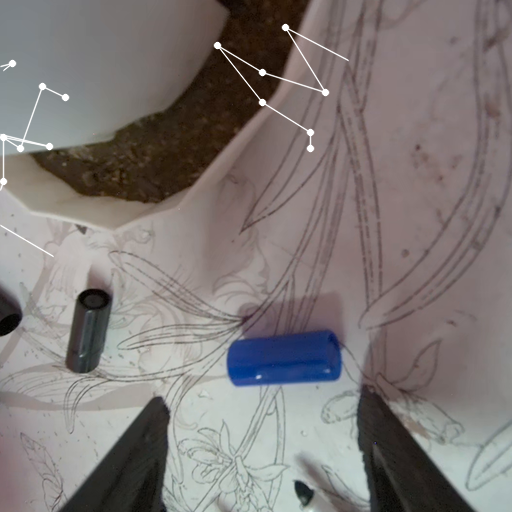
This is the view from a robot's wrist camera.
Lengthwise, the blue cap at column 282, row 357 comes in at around 37 millimetres.
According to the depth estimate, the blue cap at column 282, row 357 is 101 millimetres from the camera.
